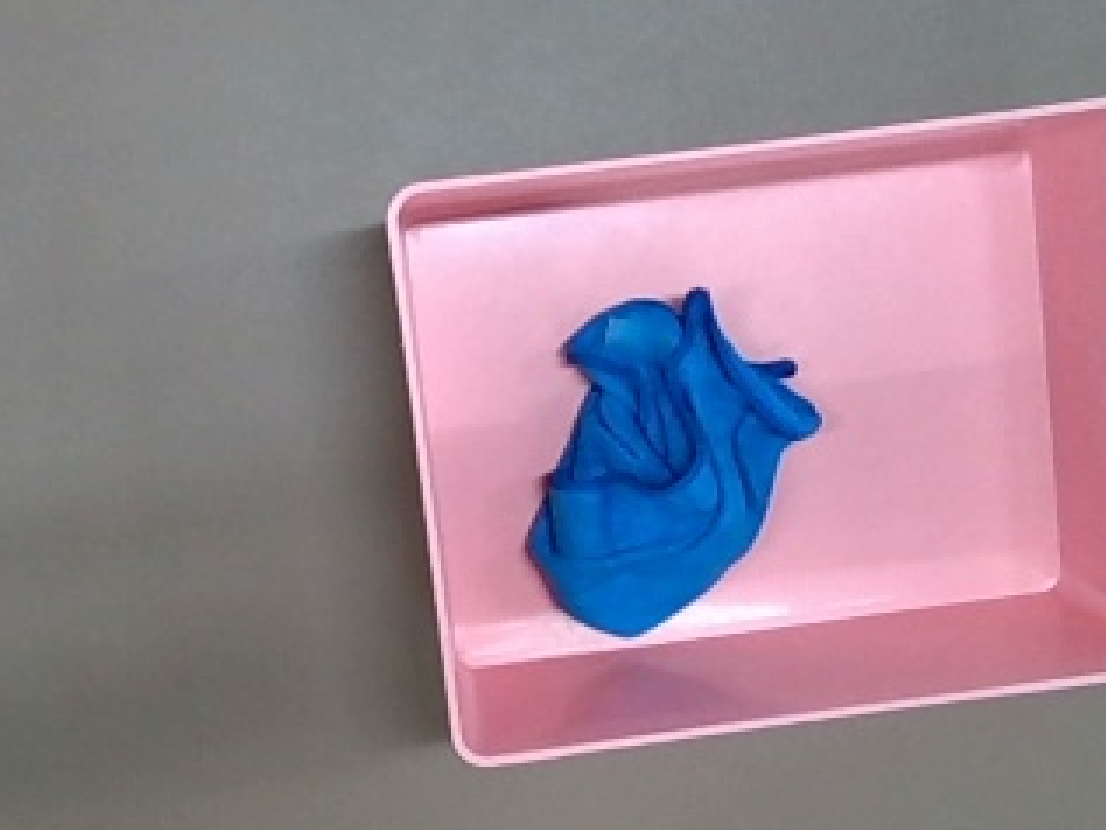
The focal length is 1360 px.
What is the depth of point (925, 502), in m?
0.650
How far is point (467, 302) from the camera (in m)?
0.636
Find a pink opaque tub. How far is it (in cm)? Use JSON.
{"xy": [971, 278], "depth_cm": 63.7}
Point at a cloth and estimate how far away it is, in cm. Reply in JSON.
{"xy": [659, 488], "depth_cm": 61.9}
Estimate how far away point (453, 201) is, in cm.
59.5
